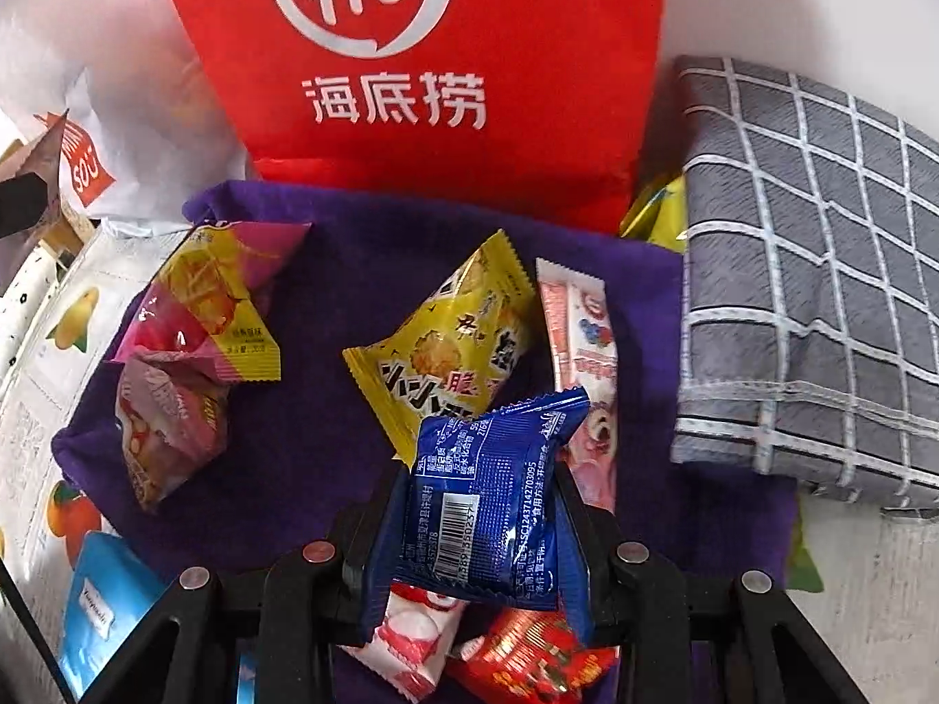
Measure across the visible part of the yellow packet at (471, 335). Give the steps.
True size ≈ 7.9 cm
Endpoints: (374, 413), (533, 287)
Size in the image = √((533 - 374)² + (413 - 287)²) = 203 px
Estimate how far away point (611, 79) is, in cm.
12.4
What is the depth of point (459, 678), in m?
0.122
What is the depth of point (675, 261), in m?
0.166
